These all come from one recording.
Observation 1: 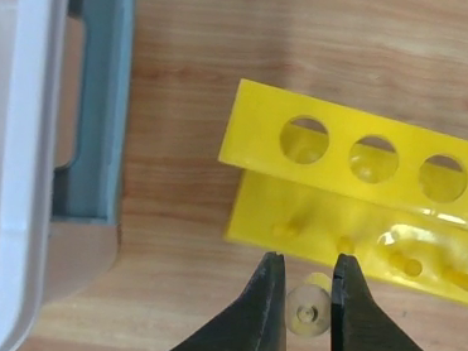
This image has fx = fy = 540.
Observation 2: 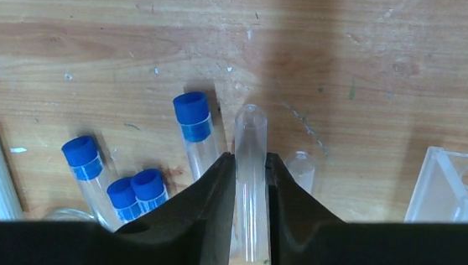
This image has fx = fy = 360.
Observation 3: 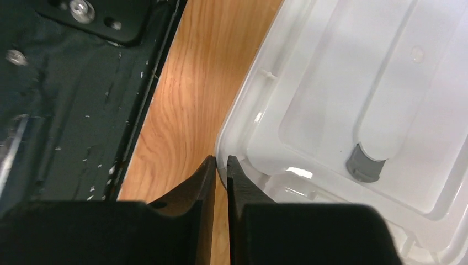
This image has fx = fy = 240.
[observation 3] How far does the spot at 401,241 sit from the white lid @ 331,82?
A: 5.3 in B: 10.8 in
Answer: A
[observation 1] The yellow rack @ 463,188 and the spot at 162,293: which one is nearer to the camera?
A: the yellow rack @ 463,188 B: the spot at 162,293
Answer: A
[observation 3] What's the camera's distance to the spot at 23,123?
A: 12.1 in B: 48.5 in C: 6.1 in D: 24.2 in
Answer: C
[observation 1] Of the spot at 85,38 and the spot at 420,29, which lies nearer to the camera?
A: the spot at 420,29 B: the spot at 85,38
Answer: B
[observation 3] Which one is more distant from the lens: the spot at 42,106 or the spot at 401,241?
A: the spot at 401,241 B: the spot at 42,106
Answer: A
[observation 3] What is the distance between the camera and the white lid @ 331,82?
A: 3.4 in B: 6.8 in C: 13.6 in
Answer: B
